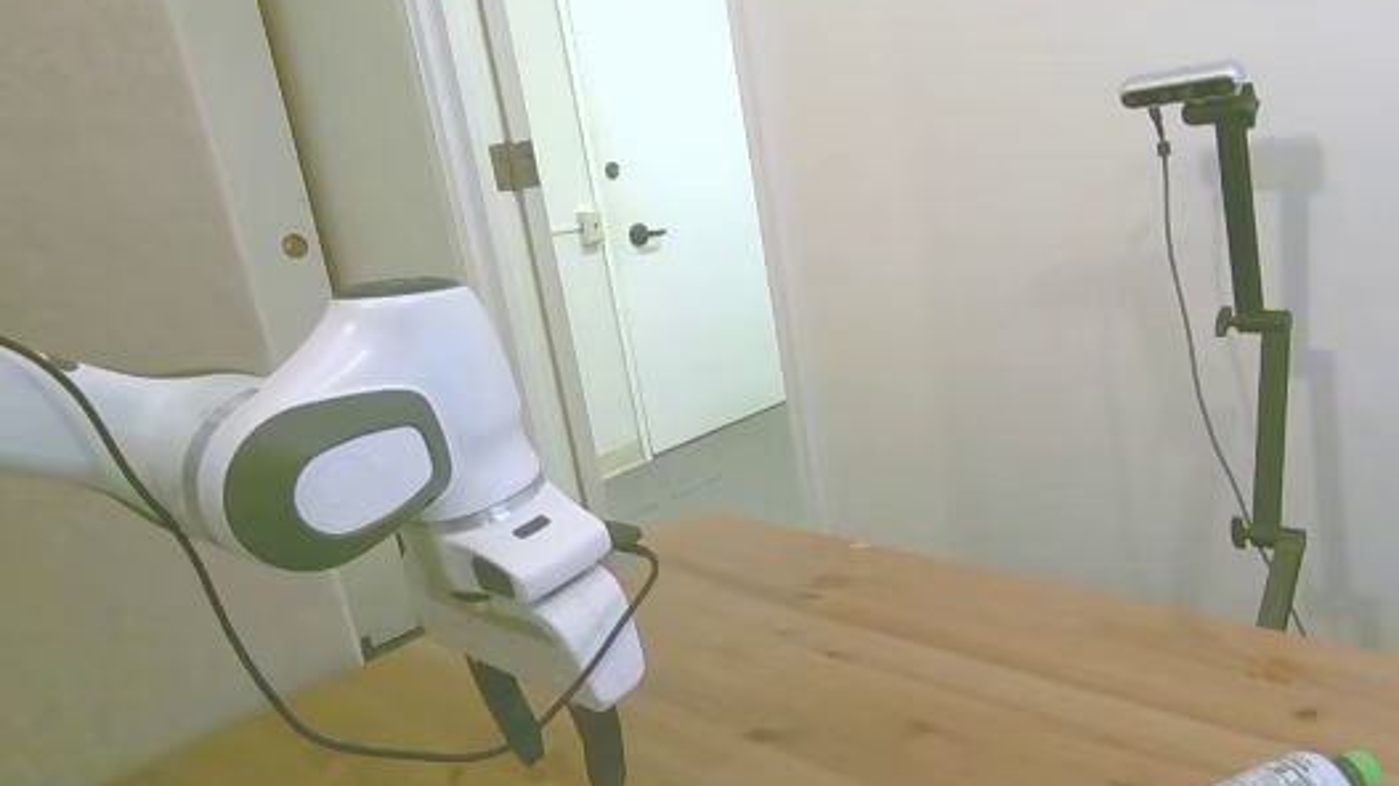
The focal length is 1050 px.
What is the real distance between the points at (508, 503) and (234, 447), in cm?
14.7
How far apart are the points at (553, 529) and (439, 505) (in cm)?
6.4
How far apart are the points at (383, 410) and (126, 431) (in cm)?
14.6
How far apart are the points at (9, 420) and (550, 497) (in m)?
0.264
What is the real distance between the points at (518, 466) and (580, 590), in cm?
8.3
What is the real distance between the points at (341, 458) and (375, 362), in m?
0.059
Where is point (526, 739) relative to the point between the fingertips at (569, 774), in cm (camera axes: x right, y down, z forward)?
-3.5, -1.7, 1.9
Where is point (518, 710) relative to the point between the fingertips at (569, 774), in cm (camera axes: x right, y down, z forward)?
-3.8, -3.9, 1.3
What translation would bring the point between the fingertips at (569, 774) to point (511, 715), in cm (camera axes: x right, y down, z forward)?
-4.2, -3.7, 0.8
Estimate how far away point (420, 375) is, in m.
0.565
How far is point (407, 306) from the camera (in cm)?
56.2
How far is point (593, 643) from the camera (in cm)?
59.4
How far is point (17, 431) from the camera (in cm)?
51.0
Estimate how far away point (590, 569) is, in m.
0.611
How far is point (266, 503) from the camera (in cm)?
50.1
